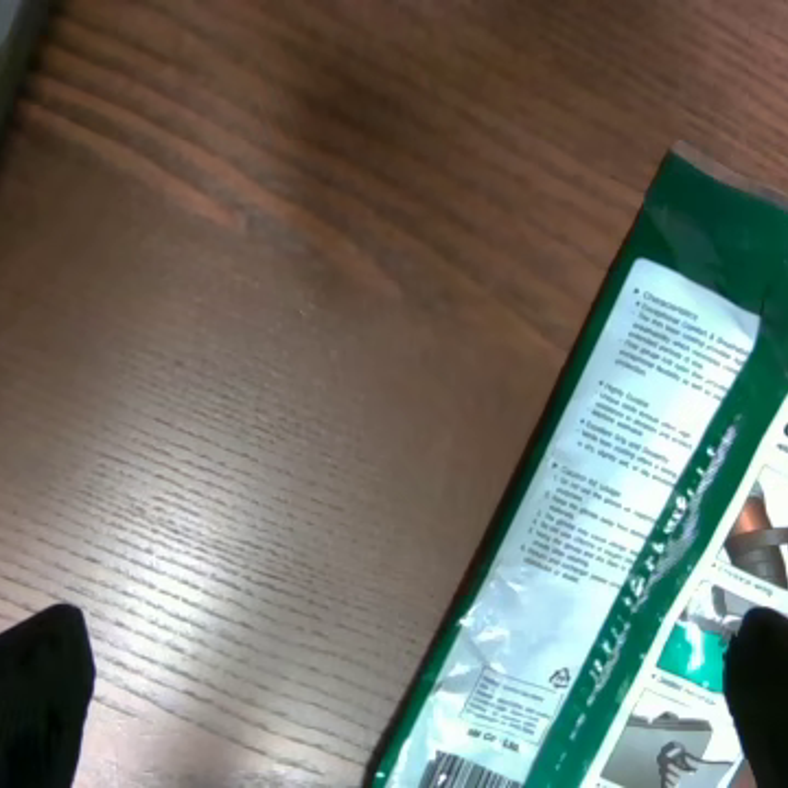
the packet located at (765, 353) distance along gripper axis: 0.165 meters.
required lateral move for the packet located at (765, 353): Right.
